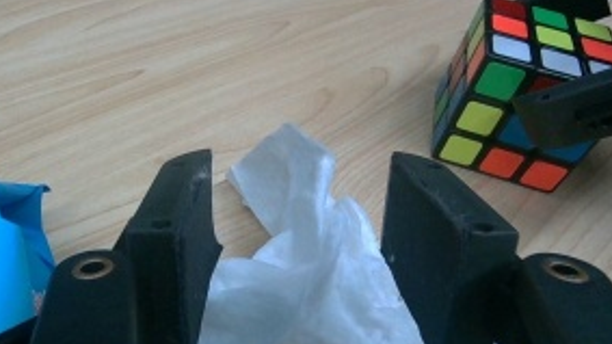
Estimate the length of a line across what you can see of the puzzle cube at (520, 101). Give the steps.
Actual size ≈ 7.4 cm
Endpoints: (496, 175), (550, 11)
Apparent size = √((550 − 496)² + (175 − 11)²) = 173 px
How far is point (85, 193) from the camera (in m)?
0.180
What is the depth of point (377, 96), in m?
0.244
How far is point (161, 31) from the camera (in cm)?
25.9
